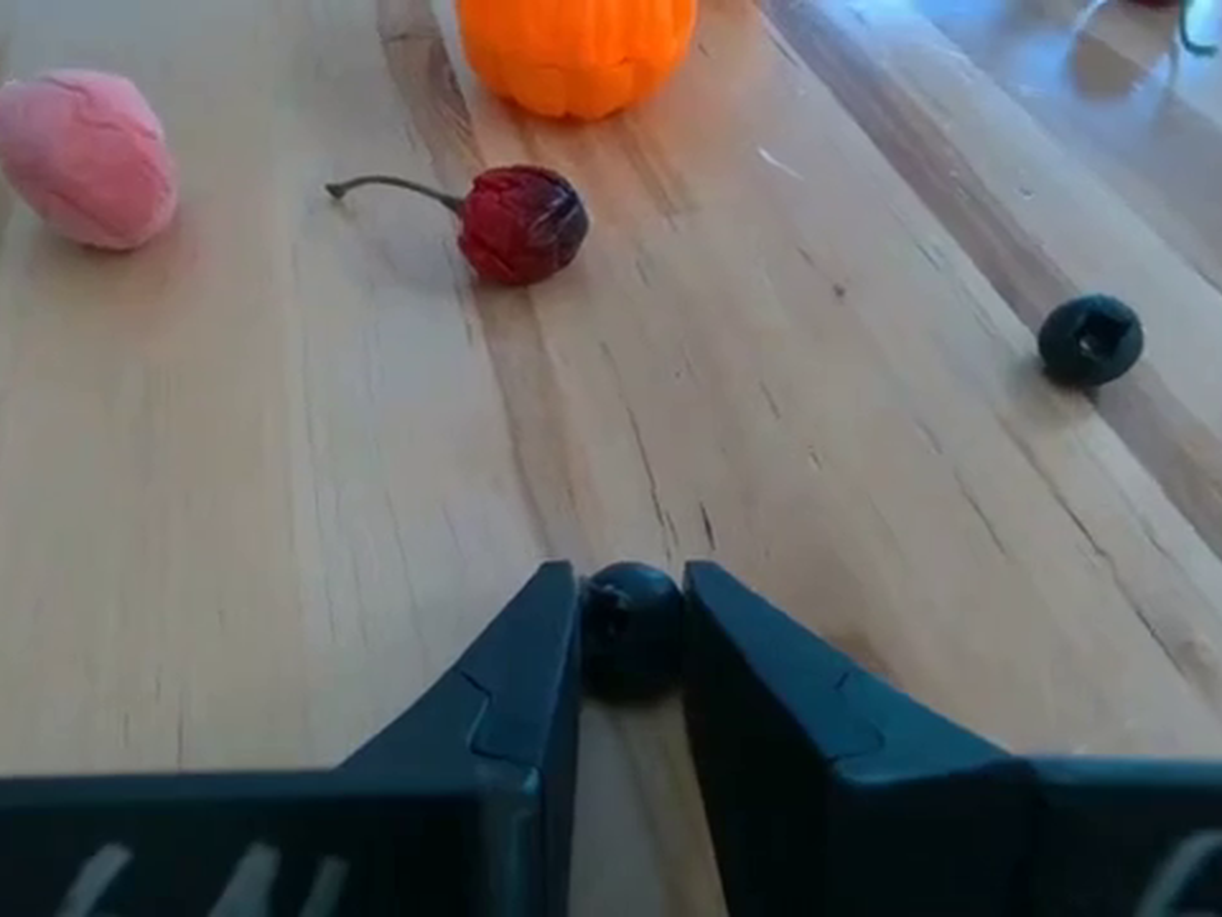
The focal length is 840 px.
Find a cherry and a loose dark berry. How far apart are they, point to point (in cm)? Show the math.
Cherry: at (523, 222), depth: about 14.5 cm
Loose dark berry: at (1093, 342), depth: about 14.0 cm
Gap across the image: about 9.9 cm
Depth gap = 14.5 - 14.0 = 0.5 cm
Straight-line distance = sqrt(gap across the image^2 + depth gap^2) = sqrt(9.9^2 + 0.5^2) = 9.9 cm
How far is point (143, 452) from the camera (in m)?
0.128
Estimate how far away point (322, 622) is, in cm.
11.1
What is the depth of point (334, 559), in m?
0.117
